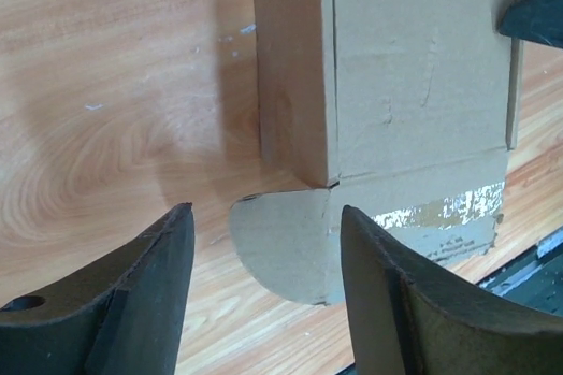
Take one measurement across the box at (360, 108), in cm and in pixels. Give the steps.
Physical span ≈ 12.3 cm
Edges: (260, 100), (515, 122)
Span in pixels = sqrt((515 - 260)^2 + (122 - 100)^2) = 256 px
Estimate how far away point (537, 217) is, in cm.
35.0
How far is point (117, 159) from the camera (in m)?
0.20
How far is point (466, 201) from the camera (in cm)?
21.9
